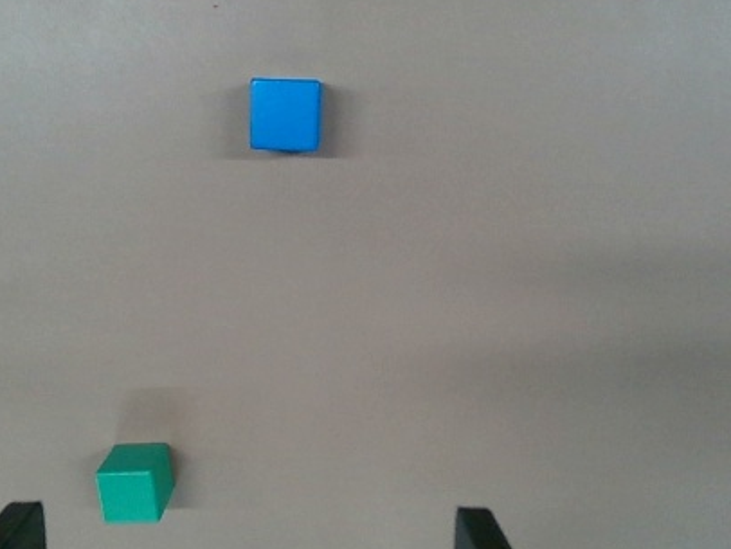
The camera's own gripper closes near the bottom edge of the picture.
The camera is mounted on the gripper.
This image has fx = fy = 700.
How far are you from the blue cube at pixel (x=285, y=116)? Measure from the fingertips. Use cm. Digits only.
37.5
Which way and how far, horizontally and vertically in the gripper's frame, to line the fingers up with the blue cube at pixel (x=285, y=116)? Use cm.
right by 0.1, then up by 13.1
